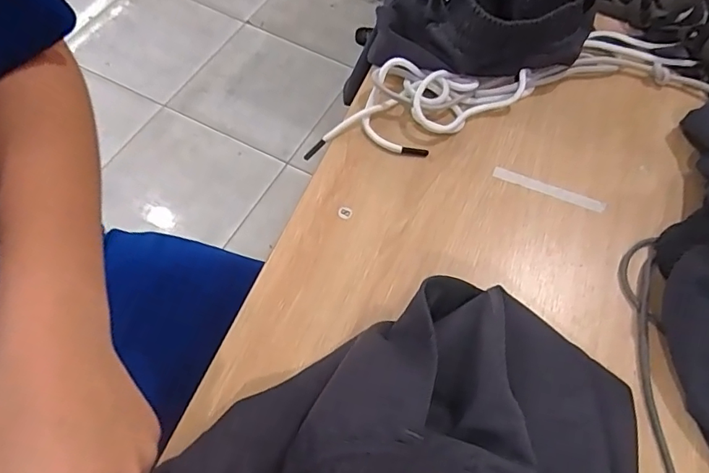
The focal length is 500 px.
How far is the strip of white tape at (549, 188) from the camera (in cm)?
43.5
